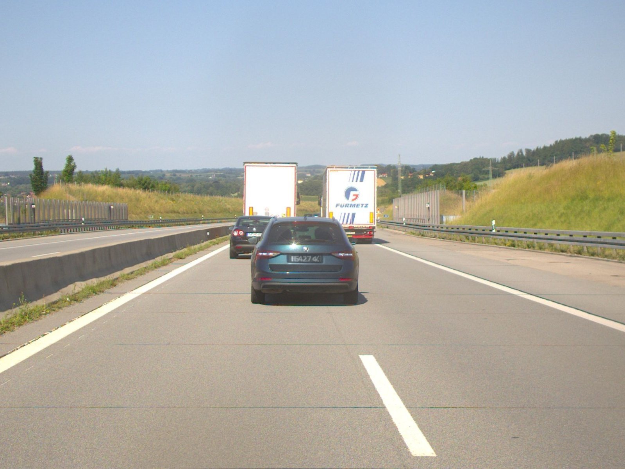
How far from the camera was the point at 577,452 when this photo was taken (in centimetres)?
867

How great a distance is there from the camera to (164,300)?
2305 cm

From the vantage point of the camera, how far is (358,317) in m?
19.5

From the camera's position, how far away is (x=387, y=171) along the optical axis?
67412 mm

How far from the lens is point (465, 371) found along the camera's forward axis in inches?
512

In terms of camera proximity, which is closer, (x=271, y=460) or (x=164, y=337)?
(x=271, y=460)

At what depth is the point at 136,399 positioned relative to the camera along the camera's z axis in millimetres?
10881

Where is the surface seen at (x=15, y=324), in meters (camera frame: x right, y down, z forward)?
(-3.78, 1.14, 16.95)

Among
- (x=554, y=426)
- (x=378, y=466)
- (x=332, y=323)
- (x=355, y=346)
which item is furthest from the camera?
(x=332, y=323)

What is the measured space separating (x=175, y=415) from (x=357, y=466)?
234 cm

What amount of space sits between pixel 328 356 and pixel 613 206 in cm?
4507

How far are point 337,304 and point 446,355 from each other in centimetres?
806

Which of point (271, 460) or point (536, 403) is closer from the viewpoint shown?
point (271, 460)

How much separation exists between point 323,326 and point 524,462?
31.7 ft

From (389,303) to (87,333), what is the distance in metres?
7.57

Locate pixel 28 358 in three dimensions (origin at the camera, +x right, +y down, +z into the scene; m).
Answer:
(-2.97, 1.29, 13.97)

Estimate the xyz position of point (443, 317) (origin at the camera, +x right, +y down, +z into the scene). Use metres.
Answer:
(1.92, 1.21, 19.71)

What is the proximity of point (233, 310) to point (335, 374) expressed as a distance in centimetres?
827

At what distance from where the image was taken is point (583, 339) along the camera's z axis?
16.6 m

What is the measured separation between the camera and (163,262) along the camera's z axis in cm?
3757

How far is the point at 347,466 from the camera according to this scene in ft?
26.6

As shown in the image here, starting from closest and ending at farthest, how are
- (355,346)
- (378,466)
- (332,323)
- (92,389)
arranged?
(378,466)
(92,389)
(355,346)
(332,323)

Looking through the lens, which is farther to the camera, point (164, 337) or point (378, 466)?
point (164, 337)
